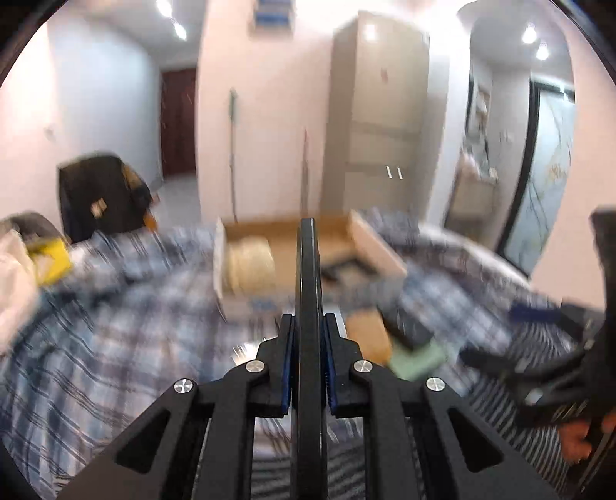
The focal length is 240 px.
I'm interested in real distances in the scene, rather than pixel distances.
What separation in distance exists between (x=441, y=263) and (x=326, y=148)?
1.486 m

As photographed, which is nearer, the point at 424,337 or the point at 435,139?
the point at 424,337

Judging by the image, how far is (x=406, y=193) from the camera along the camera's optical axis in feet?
4.845

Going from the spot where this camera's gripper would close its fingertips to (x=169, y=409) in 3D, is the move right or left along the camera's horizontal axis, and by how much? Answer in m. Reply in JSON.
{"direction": "left", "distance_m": 0.041}

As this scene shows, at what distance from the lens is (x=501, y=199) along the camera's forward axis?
1847mm

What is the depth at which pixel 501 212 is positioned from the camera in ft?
6.162

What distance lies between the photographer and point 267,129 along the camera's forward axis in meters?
1.477

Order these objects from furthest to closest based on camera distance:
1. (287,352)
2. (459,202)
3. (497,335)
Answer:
(459,202) → (497,335) → (287,352)

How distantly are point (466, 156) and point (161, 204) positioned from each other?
3.411 meters

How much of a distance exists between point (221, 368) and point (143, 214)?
55.66 inches

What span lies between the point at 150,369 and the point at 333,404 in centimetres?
21.5

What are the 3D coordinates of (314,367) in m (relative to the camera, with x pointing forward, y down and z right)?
(0.082, 0.040, 0.002)

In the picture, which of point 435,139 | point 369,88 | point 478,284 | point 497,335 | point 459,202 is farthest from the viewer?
point 459,202

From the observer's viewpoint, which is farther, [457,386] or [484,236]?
[484,236]

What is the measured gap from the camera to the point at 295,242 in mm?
414

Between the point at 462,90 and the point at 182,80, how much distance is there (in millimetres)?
4108

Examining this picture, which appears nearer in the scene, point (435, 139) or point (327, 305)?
point (327, 305)

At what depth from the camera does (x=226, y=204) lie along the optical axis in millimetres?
1687

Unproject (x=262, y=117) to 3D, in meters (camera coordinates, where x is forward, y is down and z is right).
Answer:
(1.423, -0.998, -0.318)

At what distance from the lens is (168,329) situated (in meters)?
0.228

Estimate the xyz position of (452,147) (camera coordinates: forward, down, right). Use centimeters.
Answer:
(141.7, -86.4, 110.8)

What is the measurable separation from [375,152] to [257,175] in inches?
33.63

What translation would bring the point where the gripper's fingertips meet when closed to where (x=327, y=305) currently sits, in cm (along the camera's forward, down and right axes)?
(15.2, 2.1, 2.4)

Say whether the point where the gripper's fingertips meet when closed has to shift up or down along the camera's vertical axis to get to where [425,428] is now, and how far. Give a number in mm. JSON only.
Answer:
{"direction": "down", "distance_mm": 17}

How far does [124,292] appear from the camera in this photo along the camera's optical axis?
10.51 inches

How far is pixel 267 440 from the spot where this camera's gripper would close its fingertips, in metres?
0.116

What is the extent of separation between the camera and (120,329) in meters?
0.214
